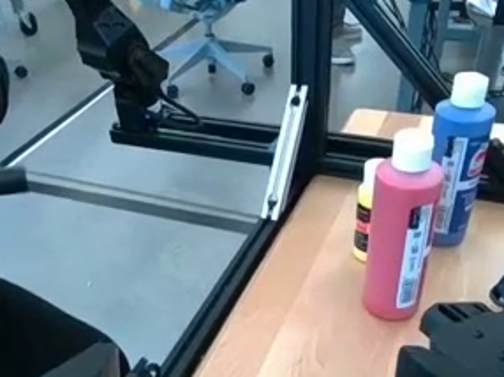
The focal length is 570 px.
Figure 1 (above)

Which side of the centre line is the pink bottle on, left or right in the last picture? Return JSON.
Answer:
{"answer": "right"}
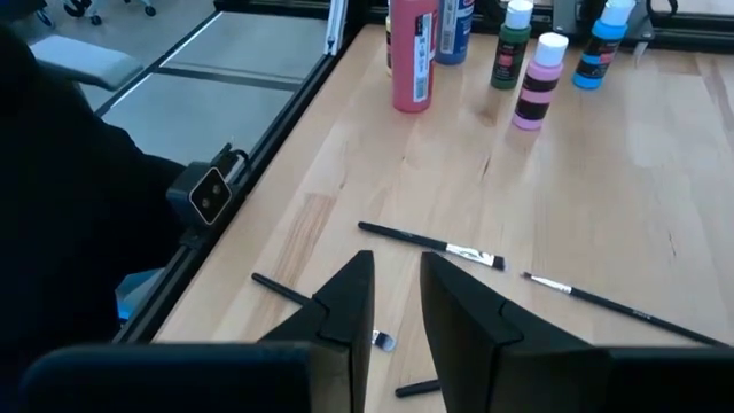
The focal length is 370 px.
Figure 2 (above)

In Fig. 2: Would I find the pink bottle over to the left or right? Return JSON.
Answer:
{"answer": "right"}
